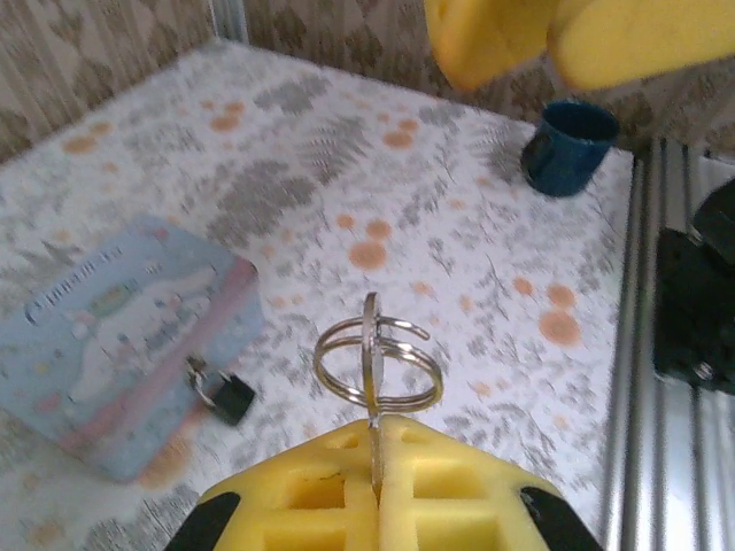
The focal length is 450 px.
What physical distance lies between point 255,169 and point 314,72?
0.260 m

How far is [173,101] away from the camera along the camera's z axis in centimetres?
64.1

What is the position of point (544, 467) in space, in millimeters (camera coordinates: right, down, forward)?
(134, 148, 343)

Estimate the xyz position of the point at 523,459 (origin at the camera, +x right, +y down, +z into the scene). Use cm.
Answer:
(11.8, 14.3, 34.7)

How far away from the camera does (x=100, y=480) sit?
32.0 cm

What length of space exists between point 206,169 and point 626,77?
537 millimetres

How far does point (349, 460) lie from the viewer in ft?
0.238

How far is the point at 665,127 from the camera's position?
0.633 m

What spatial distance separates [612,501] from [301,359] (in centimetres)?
26.7

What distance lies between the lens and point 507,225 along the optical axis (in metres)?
0.514

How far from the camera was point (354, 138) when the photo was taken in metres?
0.608

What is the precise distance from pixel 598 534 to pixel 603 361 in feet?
0.489

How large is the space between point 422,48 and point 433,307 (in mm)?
472

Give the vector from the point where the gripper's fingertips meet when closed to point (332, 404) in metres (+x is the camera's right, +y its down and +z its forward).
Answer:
(-0.034, 0.071, 0.273)

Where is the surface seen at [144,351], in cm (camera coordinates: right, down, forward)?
(-15.6, 5.2, 30.6)

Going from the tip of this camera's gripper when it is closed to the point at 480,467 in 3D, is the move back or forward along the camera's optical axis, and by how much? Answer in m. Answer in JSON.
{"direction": "back", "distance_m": 0.024}

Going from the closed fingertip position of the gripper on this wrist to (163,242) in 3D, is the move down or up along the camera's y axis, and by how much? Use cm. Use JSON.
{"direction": "up", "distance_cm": 6.2}

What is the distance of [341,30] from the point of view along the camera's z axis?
29.01 inches

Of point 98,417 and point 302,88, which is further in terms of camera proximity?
point 302,88

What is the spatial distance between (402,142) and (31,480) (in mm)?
522

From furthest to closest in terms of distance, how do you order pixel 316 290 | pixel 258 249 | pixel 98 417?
pixel 258 249
pixel 316 290
pixel 98 417

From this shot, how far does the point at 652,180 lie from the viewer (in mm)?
579

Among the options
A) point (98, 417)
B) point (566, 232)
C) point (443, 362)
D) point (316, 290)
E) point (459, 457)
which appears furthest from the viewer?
point (566, 232)

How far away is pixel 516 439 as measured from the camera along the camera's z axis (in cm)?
35.7

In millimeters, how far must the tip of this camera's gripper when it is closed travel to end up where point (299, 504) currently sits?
26

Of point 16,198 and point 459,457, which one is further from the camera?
point 16,198

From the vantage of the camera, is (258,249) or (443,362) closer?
(443,362)
